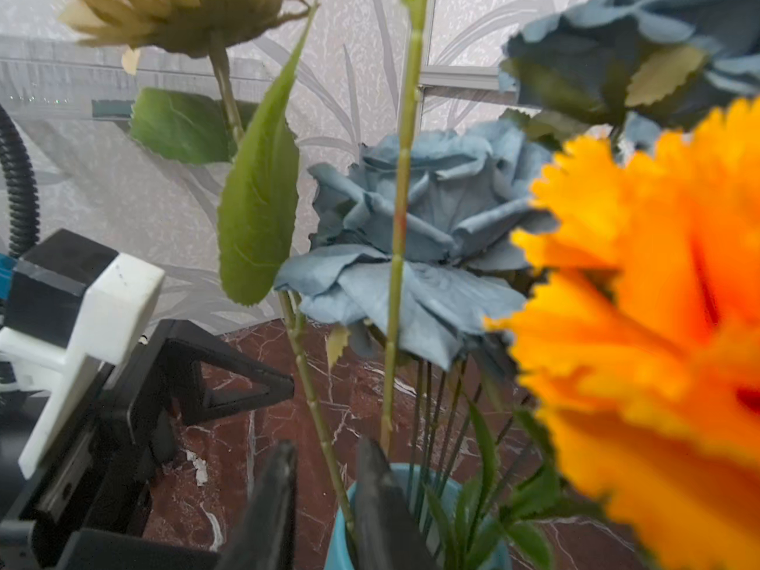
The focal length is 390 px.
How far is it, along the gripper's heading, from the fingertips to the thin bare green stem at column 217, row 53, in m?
0.106 meters.
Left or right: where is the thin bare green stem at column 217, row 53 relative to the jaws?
Left.
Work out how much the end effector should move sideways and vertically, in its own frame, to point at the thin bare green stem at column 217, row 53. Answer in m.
Left: 0.043 meters; up: 0.077 meters.
